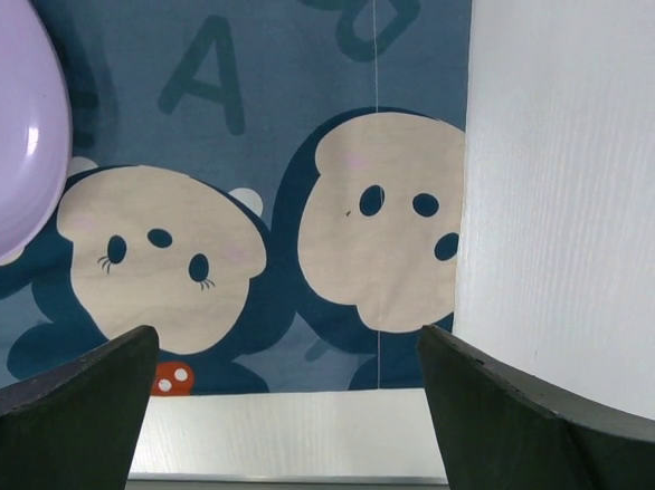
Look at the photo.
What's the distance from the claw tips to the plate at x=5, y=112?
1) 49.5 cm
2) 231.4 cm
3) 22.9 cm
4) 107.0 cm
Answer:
3) 22.9 cm
